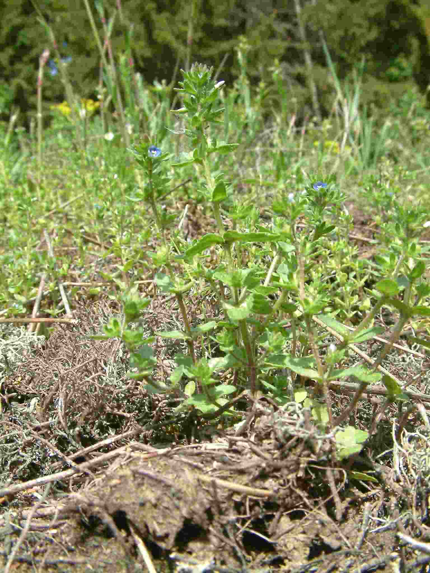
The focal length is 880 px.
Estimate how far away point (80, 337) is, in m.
0.337
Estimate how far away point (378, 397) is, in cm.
29.8
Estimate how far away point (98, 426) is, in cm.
31.1
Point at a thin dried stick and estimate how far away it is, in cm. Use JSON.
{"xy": [60, 284], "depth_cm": 37.3}
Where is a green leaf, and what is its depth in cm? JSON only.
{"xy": [250, 236], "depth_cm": 27.3}
